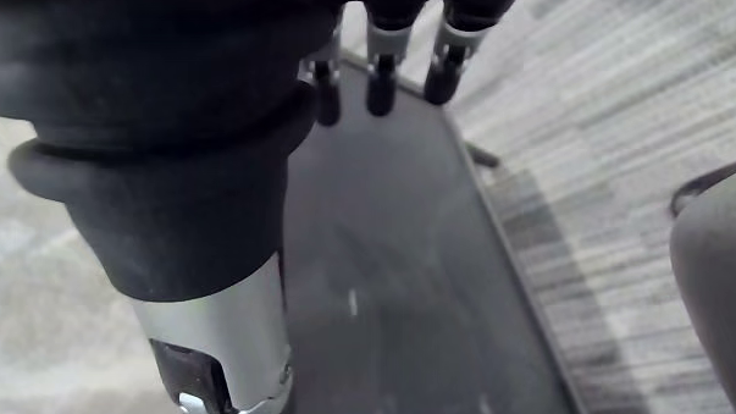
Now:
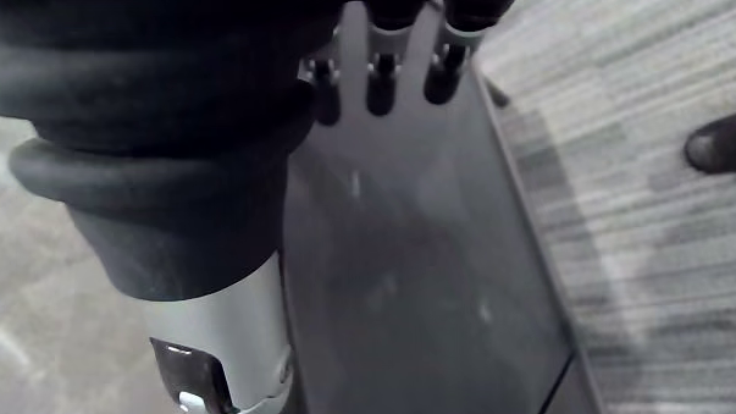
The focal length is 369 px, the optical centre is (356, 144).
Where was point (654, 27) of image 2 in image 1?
[628, 91]
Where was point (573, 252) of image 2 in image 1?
[577, 310]
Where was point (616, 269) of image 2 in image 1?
[621, 326]
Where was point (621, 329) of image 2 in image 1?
[633, 388]
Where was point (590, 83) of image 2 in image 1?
[574, 144]
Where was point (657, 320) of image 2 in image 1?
[668, 378]
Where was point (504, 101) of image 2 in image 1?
[494, 163]
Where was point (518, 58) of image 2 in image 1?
[505, 120]
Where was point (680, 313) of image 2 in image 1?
[688, 370]
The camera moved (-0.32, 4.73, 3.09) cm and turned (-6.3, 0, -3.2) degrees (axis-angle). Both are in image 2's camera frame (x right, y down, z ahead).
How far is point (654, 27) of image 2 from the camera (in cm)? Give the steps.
Same point in image 1: (628, 91)
Lens distortion: small
Corrected for the turn = (628, 91) rotated by (6.3, 0, 3.2) degrees = (637, 65)
Parallax in y = 65 − 27 = 38 px
Pixels from centre = 65 − 144 = -79 px
Depth = (focal length × move down − pixels from centre × move ahead) / parallax = (369 × 4.73 − (-79) × 3.09) / 38 = (1745.37 − (-244.11)) / 38 = 1989.48 / 38 = 52.4 cm
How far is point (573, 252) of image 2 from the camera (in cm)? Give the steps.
Same point in image 1: (577, 310)
Lens distortion: small
Corrected for the turn = (577, 310) rotated by (6.3, 0, 3.2) degrees = (559, 275)
Parallax in y = 275 − 252 = 23 px
Pixels from centre = 275 − 144 = 131 px
Depth = (focal length × move down − pixels from centre × move ahead) / parallax = (369 × 4.73 − 131 × 3.09) / 23 = (1745.37 − 404.79) / 23 = 1340.58 / 23 = 58.3 cm
